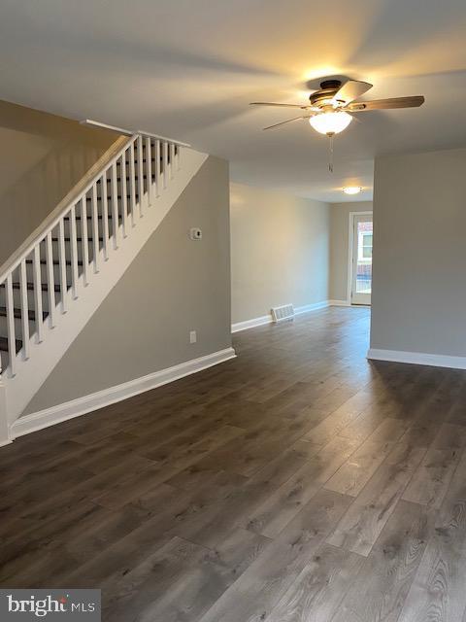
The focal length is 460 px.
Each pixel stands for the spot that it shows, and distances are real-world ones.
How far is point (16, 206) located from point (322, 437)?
3322mm

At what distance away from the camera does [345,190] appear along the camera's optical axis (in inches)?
305

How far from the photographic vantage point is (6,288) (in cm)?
322

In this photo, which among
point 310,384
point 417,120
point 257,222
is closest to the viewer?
point 417,120

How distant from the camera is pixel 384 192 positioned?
5.23 m

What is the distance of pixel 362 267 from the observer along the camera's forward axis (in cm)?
1030

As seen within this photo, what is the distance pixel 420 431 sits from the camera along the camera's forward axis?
3.34 meters

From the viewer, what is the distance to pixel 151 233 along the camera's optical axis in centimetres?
438

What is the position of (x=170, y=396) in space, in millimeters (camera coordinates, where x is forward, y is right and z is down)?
(4188, -569, 771)

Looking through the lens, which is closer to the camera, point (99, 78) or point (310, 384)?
point (99, 78)

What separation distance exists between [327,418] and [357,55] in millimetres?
2469

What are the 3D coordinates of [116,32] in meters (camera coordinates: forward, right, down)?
(2.26, -0.57, -1.36)

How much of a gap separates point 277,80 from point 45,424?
2.90 meters

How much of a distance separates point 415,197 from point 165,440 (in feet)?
12.3

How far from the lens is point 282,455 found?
2.95m

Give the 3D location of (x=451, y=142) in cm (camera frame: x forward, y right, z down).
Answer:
(448, 213, -164)

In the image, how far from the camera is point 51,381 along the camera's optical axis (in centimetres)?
354

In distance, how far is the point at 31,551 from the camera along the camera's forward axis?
6.61 feet

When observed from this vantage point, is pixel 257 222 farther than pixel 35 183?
Yes

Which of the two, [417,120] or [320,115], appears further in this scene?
[417,120]

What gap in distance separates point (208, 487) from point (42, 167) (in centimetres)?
340

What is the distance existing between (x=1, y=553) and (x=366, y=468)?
6.42 feet

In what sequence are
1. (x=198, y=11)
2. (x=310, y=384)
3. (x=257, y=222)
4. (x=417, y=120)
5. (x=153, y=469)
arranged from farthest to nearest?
(x=257, y=222) → (x=310, y=384) → (x=417, y=120) → (x=153, y=469) → (x=198, y=11)
